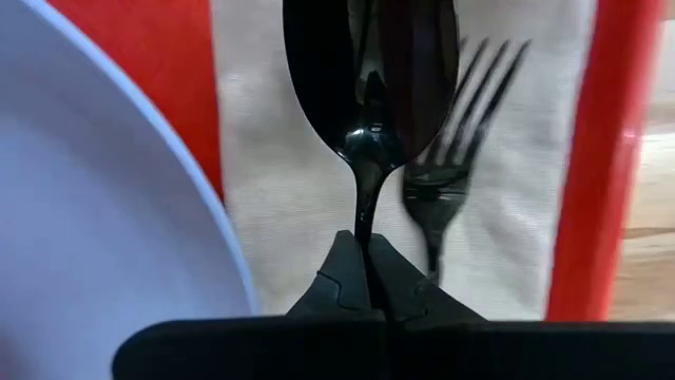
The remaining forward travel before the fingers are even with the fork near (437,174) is 2.6 cm.
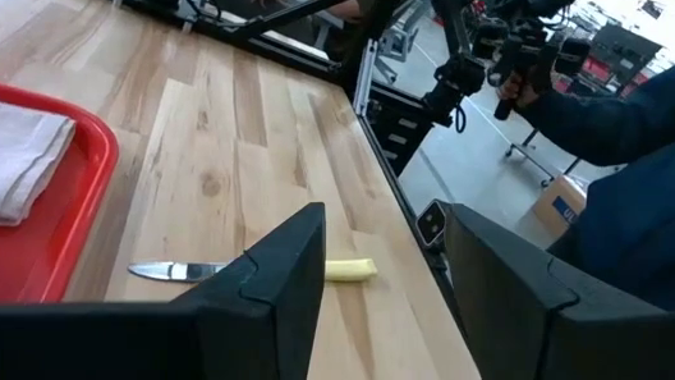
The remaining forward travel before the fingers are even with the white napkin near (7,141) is 21.1 cm.
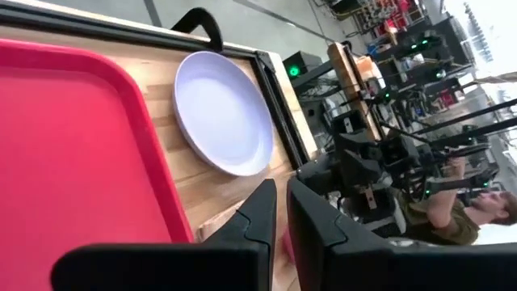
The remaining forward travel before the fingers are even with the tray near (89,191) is 17.1 cm.
